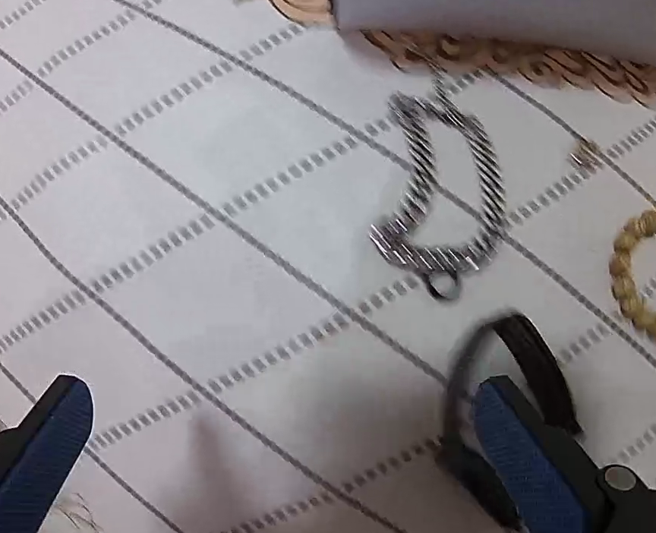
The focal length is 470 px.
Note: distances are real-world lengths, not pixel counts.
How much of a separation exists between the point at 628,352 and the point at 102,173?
232mm

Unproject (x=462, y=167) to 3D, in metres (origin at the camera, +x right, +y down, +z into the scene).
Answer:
(0.052, -0.037, 0.172)

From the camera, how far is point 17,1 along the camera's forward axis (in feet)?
0.623

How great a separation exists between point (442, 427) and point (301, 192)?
0.103 m

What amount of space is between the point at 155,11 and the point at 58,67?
5.5 cm

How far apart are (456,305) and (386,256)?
0.032 m

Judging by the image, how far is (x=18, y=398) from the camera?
16.8 cm

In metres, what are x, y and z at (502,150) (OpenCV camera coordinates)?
(0.070, -0.045, 0.172)

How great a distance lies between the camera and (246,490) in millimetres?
163

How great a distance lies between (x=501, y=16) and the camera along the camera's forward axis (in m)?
0.158

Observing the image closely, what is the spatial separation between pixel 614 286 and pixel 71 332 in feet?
0.732

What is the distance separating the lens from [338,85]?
177 mm

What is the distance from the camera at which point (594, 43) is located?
16.5cm

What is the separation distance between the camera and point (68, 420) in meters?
0.091

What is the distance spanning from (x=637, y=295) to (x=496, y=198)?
0.076 m

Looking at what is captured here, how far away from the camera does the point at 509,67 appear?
175mm

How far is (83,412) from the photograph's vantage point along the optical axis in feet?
0.326

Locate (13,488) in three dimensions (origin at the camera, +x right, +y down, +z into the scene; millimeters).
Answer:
(-56, 42, 64)
